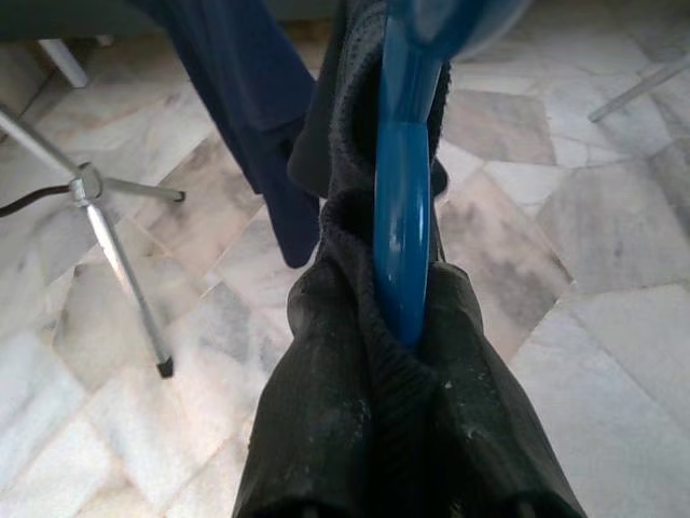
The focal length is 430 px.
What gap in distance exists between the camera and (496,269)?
0.858 metres

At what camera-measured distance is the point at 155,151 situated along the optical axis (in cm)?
116.3

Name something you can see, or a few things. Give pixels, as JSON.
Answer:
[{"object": "blue hanger", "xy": [402, 205]}]

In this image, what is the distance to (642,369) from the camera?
0.733 m

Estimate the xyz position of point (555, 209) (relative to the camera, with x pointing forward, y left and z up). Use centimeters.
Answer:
(91.2, -45.1, 11.2)

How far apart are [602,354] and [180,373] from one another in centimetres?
77.0

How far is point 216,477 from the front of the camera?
72.1cm

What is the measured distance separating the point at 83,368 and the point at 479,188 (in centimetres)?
90.6

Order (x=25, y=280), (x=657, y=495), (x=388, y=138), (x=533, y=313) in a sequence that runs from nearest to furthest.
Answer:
(x=388, y=138) < (x=657, y=495) < (x=533, y=313) < (x=25, y=280)

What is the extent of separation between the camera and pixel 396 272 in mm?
67

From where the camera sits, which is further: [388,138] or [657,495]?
[657,495]

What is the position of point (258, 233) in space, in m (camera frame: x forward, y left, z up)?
(0.969, 0.192, 0.064)

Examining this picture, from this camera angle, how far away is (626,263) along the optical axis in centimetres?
83.3

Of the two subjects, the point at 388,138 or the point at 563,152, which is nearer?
the point at 388,138

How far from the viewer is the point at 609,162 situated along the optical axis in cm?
95.8

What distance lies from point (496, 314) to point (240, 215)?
59.8 cm

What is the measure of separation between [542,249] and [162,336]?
0.786 m

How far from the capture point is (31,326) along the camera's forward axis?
910 millimetres
